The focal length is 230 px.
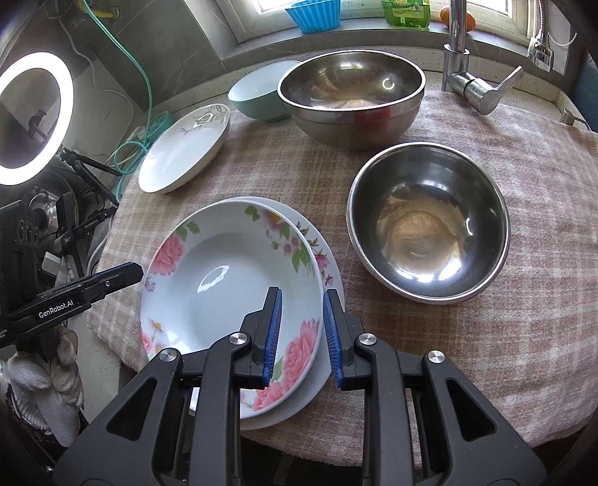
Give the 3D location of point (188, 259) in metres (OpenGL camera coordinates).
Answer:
(-0.108, -0.022, -0.203)

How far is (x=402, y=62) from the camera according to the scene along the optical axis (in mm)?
173

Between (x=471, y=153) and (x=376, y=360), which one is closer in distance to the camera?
(x=376, y=360)

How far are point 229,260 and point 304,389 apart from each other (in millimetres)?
129

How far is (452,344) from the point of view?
0.129m

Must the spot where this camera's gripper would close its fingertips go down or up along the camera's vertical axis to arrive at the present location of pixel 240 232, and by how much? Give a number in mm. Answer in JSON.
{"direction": "up", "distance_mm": 40}

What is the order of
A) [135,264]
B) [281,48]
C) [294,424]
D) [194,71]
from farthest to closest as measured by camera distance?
[194,71], [281,48], [135,264], [294,424]

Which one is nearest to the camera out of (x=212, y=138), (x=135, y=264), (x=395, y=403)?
(x=395, y=403)

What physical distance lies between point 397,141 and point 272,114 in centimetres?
15.4

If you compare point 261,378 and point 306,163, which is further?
point 306,163

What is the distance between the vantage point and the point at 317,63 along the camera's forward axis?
0.700 ft

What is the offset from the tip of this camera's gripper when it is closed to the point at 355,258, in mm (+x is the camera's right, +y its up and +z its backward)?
(43, 19, -49)

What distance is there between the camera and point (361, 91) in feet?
0.670

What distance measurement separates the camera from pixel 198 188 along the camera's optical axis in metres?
0.272

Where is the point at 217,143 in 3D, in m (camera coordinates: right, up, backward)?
(-0.104, 0.117, -0.261)

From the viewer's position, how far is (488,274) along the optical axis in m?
0.098

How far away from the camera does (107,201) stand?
43.2cm

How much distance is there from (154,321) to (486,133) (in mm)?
411

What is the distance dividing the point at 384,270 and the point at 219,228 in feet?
0.455

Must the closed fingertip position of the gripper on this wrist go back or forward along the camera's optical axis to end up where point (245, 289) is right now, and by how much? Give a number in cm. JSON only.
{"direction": "forward", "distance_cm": 6.0}

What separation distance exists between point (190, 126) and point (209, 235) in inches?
10.57

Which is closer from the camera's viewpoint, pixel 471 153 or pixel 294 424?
pixel 294 424

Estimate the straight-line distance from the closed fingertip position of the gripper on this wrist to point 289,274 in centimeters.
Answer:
4.0

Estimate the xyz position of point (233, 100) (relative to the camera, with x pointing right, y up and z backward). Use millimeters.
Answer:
(-84, 171, -243)

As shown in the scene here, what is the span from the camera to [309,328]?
0.448ft

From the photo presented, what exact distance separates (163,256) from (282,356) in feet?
0.482

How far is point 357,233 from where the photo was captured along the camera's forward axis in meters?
0.134
